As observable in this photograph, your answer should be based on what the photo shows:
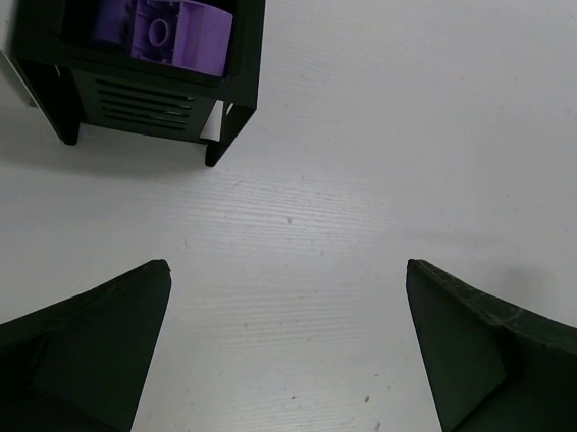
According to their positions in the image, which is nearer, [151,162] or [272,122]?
[151,162]

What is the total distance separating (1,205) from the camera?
27.1 centimetres

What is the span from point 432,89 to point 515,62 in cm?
13.9

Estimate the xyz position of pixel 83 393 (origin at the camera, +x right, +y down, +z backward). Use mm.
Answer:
(-49, 42, -94)

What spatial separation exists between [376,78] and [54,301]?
33.6 centimetres

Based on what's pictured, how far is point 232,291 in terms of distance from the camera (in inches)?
12.51

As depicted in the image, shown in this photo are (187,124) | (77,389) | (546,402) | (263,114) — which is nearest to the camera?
(546,402)

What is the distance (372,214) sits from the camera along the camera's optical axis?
1.221ft

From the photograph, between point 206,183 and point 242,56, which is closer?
point 242,56

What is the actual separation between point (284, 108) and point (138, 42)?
16.4 cm

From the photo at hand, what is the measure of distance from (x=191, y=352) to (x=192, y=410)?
4.3 cm

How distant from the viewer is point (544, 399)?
0.206ft

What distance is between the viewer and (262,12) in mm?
214

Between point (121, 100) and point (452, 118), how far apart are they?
334 mm

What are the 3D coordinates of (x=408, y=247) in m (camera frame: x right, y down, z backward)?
(0.116, 0.030, -0.382)

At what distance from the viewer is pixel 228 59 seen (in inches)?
8.05

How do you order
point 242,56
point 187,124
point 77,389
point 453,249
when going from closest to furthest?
point 77,389
point 242,56
point 187,124
point 453,249

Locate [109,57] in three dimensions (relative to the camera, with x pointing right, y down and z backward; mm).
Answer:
(-80, -71, -182)

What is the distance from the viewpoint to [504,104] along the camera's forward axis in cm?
45.3

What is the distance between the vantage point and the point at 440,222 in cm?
39.9

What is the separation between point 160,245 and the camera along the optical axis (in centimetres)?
30.3

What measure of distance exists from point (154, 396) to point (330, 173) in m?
0.230

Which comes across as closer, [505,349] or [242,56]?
[505,349]
